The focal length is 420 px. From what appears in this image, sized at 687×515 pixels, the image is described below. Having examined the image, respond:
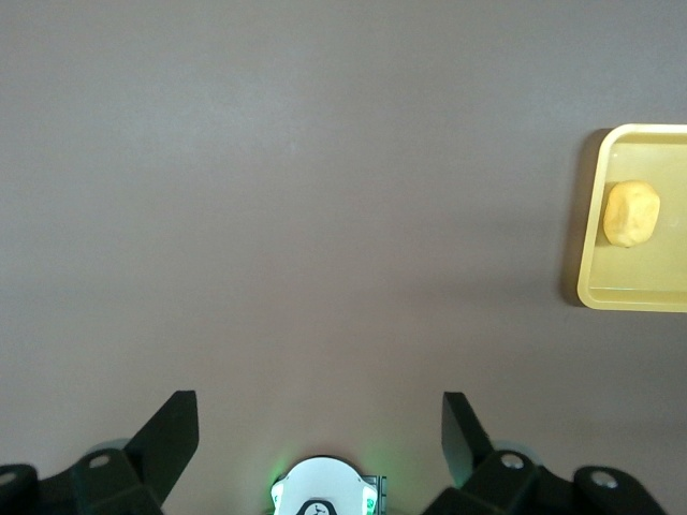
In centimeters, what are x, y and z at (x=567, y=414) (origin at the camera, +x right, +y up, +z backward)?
(35.3, -24.5, -66.1)

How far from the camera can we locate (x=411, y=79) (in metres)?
0.565

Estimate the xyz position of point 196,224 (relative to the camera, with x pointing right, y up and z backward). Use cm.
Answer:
(-22.7, 5.6, -62.8)

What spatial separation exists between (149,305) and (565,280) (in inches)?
25.36

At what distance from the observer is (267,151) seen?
597 millimetres

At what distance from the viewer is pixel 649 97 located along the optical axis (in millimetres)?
552

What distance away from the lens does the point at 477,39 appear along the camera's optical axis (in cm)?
54.9

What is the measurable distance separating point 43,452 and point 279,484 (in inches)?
17.06

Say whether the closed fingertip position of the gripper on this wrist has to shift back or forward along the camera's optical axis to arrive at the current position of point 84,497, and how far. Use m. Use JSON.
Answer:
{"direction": "back", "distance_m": 0.073}

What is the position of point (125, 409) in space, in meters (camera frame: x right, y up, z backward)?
(-0.383, -0.255, -0.713)

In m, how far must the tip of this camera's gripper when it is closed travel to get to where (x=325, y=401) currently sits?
0.548

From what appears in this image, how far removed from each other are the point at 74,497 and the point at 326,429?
643 mm

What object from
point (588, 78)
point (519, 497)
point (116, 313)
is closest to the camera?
point (519, 497)

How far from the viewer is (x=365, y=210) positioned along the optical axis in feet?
1.998

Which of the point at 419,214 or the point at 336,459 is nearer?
the point at 419,214

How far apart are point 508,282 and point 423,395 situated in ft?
0.737

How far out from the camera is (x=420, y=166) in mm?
590

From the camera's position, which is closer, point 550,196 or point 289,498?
point 550,196

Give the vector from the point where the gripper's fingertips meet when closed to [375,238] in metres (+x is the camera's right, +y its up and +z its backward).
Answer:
(0.052, 0.097, -0.453)

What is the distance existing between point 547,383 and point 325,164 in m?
0.484

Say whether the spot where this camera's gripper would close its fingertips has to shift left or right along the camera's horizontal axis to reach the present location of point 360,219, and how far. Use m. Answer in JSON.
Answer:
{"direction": "right", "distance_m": 0.030}

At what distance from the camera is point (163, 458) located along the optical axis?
4.85 inches

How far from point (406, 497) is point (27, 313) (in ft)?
2.331

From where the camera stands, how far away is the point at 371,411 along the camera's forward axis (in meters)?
0.684

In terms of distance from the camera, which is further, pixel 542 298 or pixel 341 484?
pixel 341 484

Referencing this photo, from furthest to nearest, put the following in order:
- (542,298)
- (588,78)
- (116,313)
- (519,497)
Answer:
(116,313), (542,298), (588,78), (519,497)

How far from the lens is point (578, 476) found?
98 millimetres
